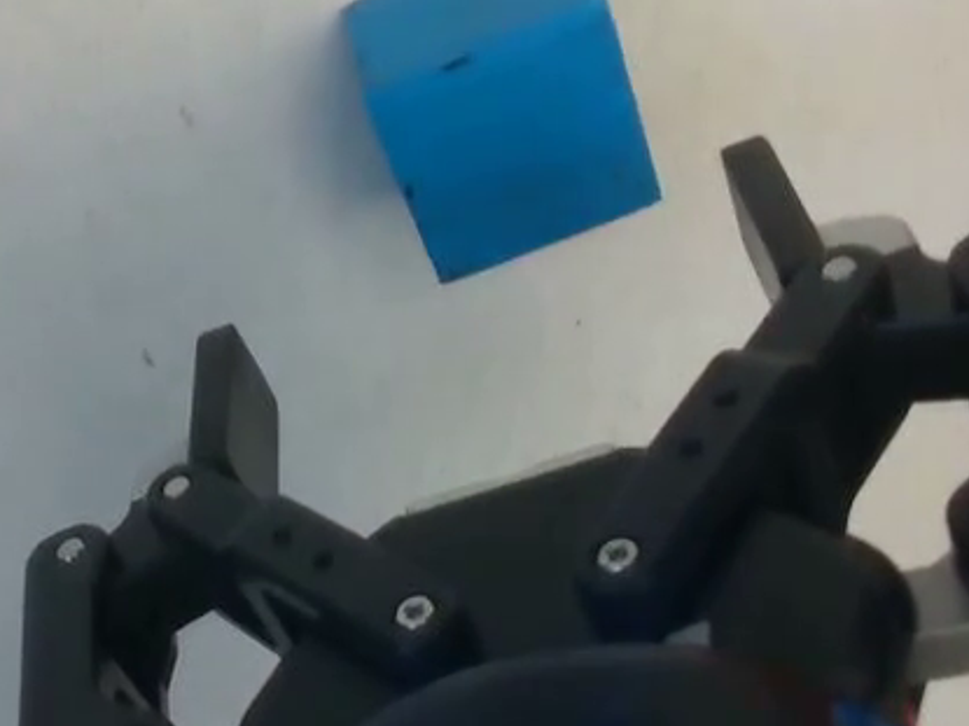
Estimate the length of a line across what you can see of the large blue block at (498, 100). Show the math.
True span ≈ 4.9 cm
Endpoints: (384, 146), (621, 51)
Span in the image = √((621 − 384)² + (146 − 51)²) = 255 px
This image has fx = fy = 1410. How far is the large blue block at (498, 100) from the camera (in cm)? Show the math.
Depth = focal length × true span ÷ span in the image = 1410 × 4.9 ÷ 255 = 27.1 cm
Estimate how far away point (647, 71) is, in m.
0.335
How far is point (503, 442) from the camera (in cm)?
40.2
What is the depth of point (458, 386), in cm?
39.0
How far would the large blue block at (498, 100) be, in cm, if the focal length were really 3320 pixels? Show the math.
Depth = focal length × true span ÷ span in the image = 3320 × 4.9 ÷ 255 = 63.8 cm
